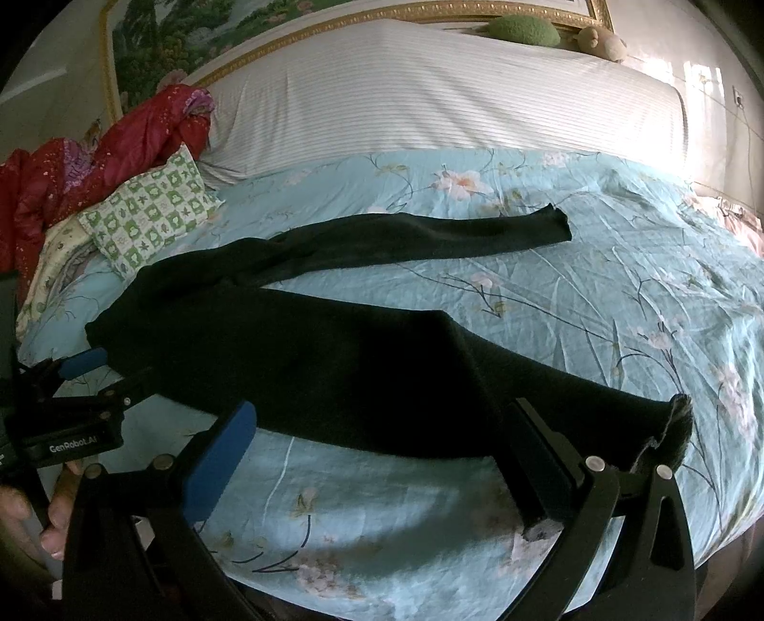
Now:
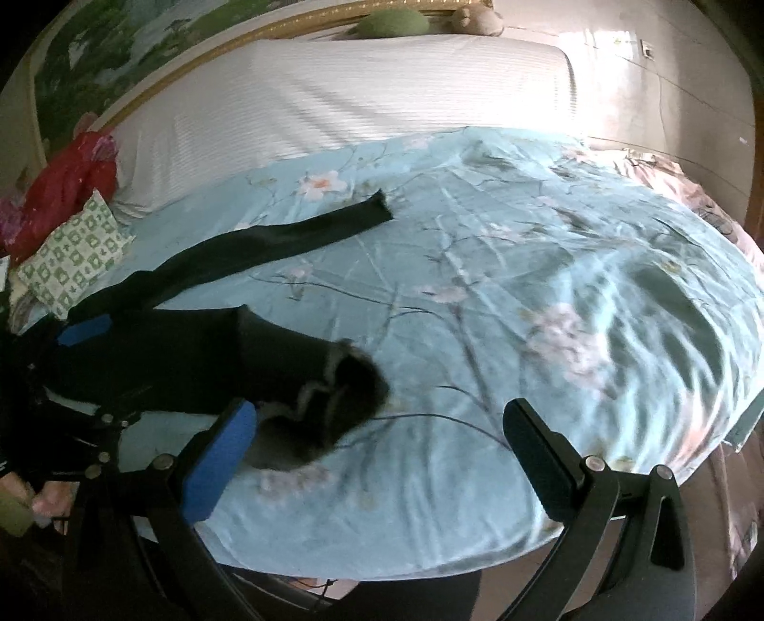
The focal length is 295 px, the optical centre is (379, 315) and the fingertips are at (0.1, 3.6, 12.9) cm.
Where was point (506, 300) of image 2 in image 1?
[699, 354]
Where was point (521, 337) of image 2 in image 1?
[715, 391]
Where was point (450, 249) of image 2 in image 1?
[641, 289]
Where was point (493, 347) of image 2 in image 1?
[700, 400]
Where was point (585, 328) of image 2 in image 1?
[744, 388]
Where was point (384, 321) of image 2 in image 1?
[616, 361]
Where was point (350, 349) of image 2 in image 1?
[686, 411]
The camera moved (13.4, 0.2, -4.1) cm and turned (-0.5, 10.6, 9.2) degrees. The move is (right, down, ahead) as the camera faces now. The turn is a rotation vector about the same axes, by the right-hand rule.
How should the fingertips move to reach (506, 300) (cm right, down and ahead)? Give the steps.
Match in image 1: (699, 354)
Lens distortion: too large to triangulate
Estimated depth ≈ 20.9 cm
Right of the camera ≈ 9.7 cm
Down from the camera ≈ -1.1 cm
From the fingertips = (right, down, depth) - fingertips = (9.7, -1.1, 20.9) - (0.1, 3.6, 12.9) = (9.6, -4.7, 8.0) cm
Would closing now pinch that exact spot? no
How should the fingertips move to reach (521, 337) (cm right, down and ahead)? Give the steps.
Match in image 1: (715, 391)
Lens distortion: too large to triangulate
Estimated depth ≈ 18.1 cm
Right of the camera ≈ 9.5 cm
Down from the camera ≈ 1.5 cm
From the fingertips = (right, down, depth) - fingertips = (9.5, 1.5, 18.1) - (0.1, 3.6, 12.9) = (9.4, -2.1, 5.2) cm
Would closing now pinch that exact spot? no
